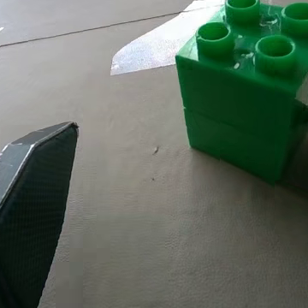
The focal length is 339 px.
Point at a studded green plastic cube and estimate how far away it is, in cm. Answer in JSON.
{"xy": [257, 81], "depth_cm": 7.9}
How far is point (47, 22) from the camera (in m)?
0.203
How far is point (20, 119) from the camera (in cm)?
14.4
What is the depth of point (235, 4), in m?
0.096
